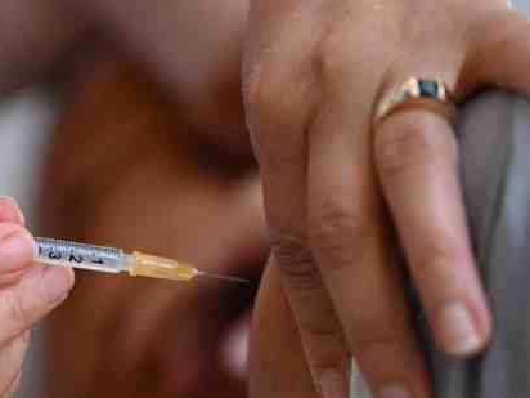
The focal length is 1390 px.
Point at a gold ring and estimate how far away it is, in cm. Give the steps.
Position in the image: (418, 99)
Endpoints: (380, 103), (450, 97)
Size in the image = √((450 - 380)² + (103 - 97)²) = 70 px
Actual size ≈ 1.8 cm
Depth = focal length · actual size / size in the image = 1390 · 1.8 / 70 = 35.7 cm
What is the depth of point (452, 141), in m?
0.342
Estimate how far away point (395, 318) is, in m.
0.346
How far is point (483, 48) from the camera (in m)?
0.356
